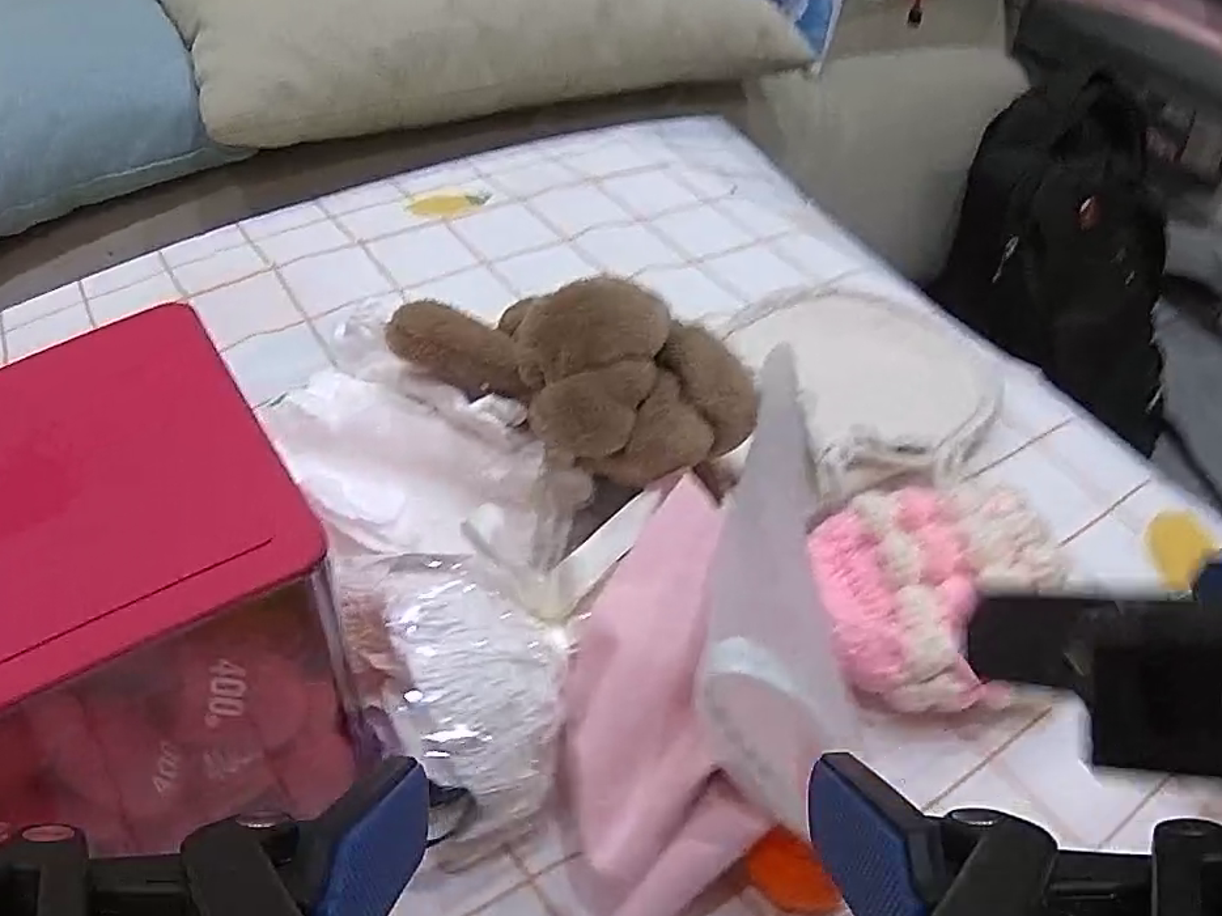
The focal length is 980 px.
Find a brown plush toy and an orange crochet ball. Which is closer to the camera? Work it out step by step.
Brown plush toy: at (623, 386), depth ≈ 28.2 cm
Orange crochet ball: at (783, 865), depth ≈ 24.9 cm
Depths: 24.9 < 28.2
Answer: orange crochet ball
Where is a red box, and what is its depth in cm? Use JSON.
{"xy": [77, 610], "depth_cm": 17.6}
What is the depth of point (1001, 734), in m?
0.31
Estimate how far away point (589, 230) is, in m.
0.51
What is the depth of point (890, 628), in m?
0.30
